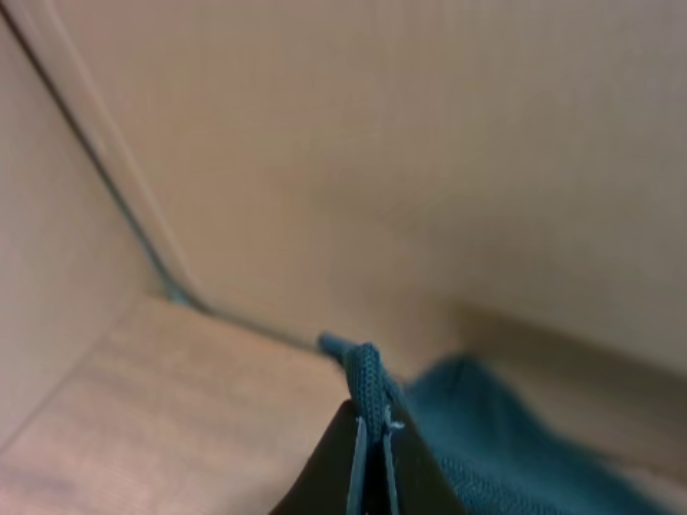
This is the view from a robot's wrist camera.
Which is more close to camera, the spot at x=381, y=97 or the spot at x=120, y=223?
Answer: The spot at x=381, y=97.
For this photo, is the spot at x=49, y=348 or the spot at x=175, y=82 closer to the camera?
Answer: The spot at x=175, y=82.
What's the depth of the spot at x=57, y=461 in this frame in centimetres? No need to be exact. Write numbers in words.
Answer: Fifty-five centimetres.
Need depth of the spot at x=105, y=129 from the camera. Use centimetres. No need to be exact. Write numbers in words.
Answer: Forty-seven centimetres.
